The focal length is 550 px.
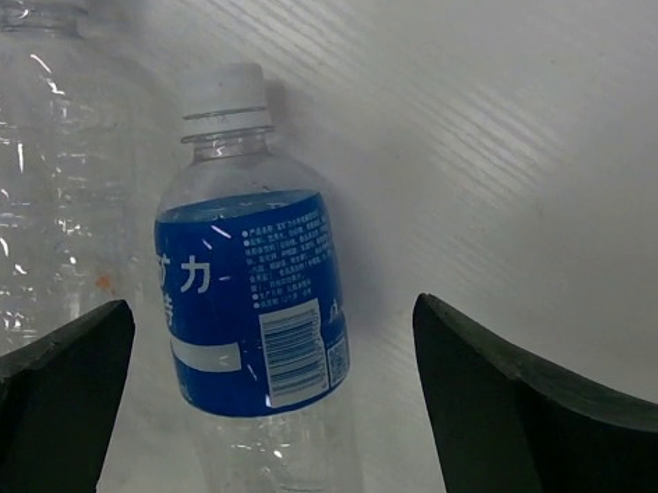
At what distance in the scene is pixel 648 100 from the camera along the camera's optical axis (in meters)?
0.202

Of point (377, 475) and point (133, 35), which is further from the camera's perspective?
point (377, 475)

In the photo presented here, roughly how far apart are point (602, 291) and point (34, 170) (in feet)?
0.785

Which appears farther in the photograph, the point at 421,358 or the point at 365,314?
the point at 365,314

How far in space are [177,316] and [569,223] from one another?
0.150 m

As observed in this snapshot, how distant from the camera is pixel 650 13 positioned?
19.5 centimetres

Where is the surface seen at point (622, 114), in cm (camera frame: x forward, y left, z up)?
(20.4, -10.6, 4.8)

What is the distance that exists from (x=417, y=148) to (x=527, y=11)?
6.1 centimetres

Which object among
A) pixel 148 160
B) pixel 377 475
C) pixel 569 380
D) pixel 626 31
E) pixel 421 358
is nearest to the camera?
pixel 569 380

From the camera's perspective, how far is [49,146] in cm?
22.5

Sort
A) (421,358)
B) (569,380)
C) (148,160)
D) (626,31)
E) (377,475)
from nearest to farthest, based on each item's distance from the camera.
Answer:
(569,380) < (421,358) < (626,31) < (148,160) < (377,475)

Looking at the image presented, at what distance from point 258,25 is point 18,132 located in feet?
0.370

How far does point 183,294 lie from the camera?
17.5cm

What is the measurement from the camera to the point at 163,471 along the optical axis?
26.3 centimetres

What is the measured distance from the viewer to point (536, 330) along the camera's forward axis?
228 millimetres

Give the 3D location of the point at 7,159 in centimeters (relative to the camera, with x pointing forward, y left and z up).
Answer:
(22.8, 13.9, 3.8)

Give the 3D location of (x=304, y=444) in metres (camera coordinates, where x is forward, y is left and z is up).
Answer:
(0.252, 0.011, -0.090)

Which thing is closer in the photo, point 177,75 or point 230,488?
point 177,75

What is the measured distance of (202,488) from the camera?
264 millimetres

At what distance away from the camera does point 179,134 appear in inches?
8.62

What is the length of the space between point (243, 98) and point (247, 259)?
0.052 metres

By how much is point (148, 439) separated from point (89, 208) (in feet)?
0.374

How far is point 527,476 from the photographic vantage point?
81mm
